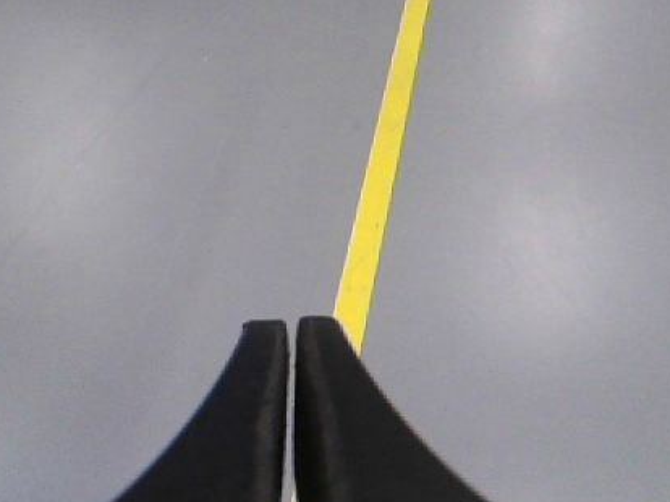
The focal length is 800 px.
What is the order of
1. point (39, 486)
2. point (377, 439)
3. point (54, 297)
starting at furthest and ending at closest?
point (54, 297), point (39, 486), point (377, 439)

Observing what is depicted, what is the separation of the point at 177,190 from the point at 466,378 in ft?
1.969

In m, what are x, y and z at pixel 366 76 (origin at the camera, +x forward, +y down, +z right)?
(1.685, -0.371, 0.068)

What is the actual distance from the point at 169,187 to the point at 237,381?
1.383m

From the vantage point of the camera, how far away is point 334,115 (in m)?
1.601

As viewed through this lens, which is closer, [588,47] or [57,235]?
[57,235]

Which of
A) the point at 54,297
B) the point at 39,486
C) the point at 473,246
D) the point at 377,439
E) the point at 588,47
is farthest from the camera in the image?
the point at 588,47

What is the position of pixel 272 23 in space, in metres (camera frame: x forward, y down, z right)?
(1.780, -0.517, -0.140)

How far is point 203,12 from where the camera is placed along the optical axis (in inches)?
70.35

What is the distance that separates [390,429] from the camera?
88 millimetres

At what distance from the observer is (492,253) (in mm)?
1410

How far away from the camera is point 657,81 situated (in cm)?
175.2

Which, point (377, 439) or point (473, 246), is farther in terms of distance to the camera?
point (473, 246)

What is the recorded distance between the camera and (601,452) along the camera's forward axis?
1199 millimetres

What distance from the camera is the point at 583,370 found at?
1283 millimetres

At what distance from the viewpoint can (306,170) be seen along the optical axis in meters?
1.498

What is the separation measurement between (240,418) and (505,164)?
4.958 ft

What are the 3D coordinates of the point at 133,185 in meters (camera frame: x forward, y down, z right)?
(1.438, -0.119, -0.367)

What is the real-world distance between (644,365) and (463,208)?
0.390 metres

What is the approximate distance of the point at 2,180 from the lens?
4.667 feet

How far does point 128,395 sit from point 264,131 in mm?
602

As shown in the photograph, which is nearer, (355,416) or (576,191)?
(355,416)

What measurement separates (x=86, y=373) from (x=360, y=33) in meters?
0.989
